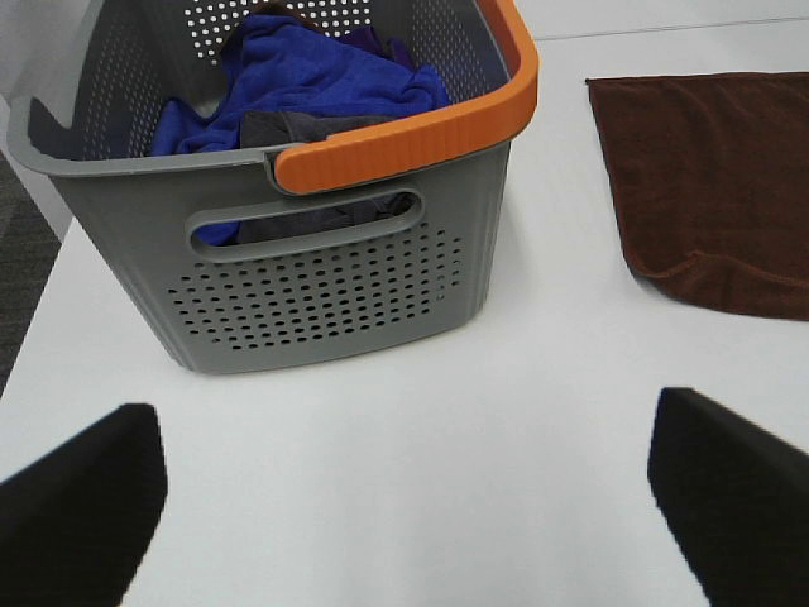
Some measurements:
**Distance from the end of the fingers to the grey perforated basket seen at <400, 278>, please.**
approx. 25.5 cm

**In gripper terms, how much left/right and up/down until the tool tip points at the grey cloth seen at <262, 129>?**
left: 10.5 cm, up: 0.5 cm

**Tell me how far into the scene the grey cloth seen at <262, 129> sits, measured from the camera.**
approx. 49.6 cm

